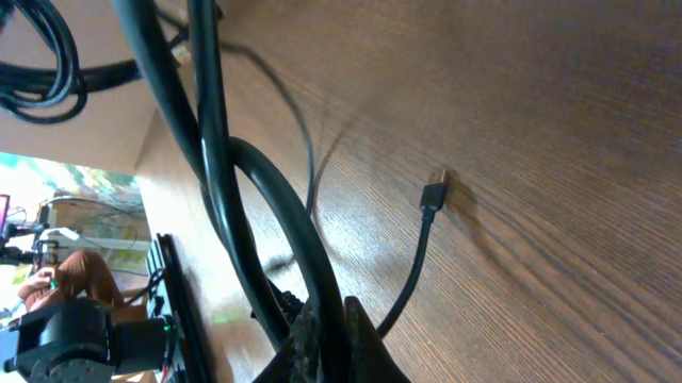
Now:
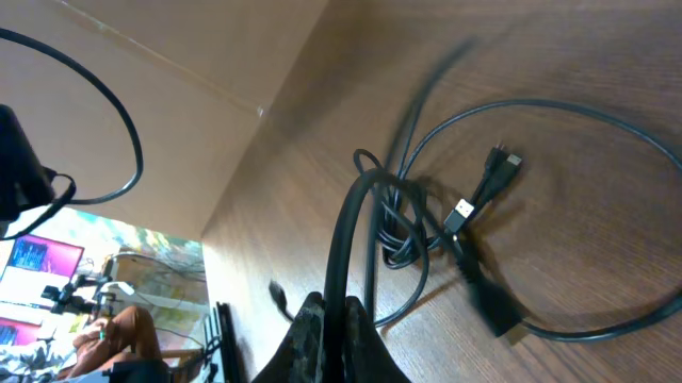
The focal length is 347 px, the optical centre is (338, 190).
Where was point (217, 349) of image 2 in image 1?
[162, 281]
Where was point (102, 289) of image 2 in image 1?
[41, 237]
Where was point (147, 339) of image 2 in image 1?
[103, 282]
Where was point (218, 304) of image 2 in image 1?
[159, 236]
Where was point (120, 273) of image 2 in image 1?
[60, 219]
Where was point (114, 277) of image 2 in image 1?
[53, 223]
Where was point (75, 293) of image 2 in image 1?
[8, 243]
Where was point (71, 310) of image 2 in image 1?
[8, 261]
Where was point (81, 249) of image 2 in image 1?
[6, 197]
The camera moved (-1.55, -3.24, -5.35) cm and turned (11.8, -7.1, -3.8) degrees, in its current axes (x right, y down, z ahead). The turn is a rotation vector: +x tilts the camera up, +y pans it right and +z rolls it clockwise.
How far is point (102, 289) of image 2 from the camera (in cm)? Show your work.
Match in image 1: (41, 237)
Lens distortion: small
Without the rotation = (41, 237) rotated by (-11.8, 7.1, 3.8) degrees = (94, 287)
Shift in x = 94 - 102 = -8 px, too small to triangulate
Depth by eye ≈ 202.5 cm
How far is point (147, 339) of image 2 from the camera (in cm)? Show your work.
Match in image 1: (103, 282)
Lens distortion: small
Without the rotation = (103, 282) rotated by (-11.8, 7.1, 3.8) degrees = (139, 339)
Shift in x = 139 - 147 = -8 px, too small to triangulate
Depth by eye ≈ 171.8 cm
